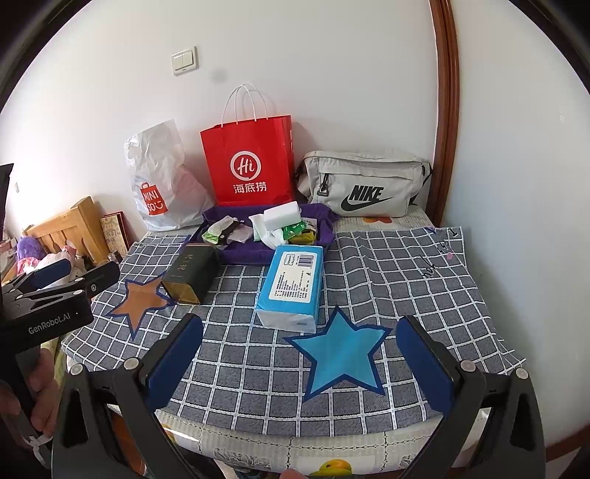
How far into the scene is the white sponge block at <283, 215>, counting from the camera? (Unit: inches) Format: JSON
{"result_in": 19.4}
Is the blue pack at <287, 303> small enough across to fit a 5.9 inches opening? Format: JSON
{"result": true}
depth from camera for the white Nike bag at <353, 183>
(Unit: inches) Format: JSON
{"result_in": 22.4}
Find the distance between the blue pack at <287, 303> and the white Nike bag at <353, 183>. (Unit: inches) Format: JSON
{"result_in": 15.0}
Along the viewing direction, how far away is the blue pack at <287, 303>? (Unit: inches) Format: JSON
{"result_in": 13.1}
